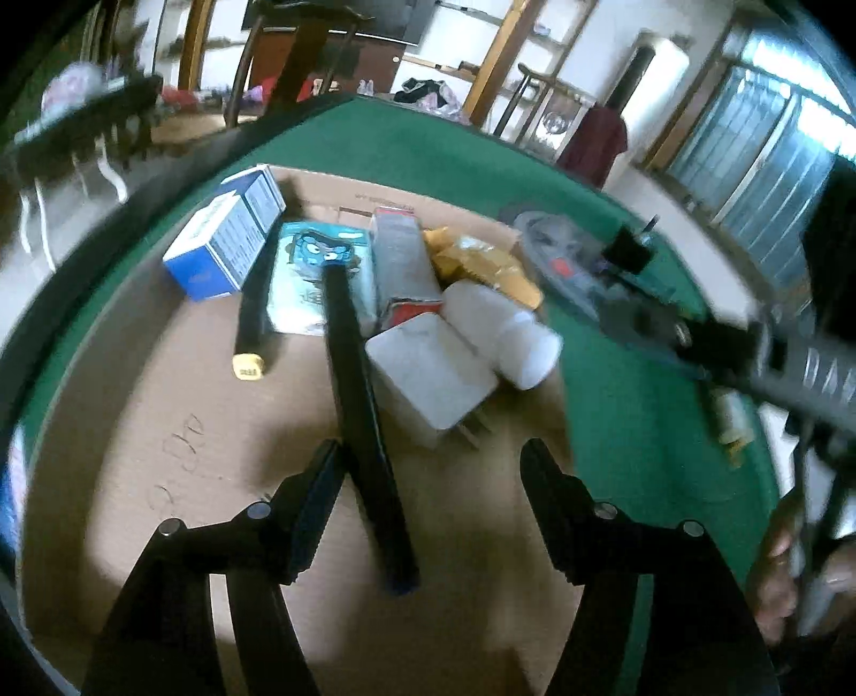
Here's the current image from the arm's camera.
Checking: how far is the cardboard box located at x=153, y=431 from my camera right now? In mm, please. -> 104 mm.
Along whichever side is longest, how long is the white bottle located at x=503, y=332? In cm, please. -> Roughly 6.9 cm at its longest.
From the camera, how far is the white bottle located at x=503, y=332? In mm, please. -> The depth is 157 mm.
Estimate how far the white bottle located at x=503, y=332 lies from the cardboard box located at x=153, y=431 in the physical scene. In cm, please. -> It's about 17.1 cm.
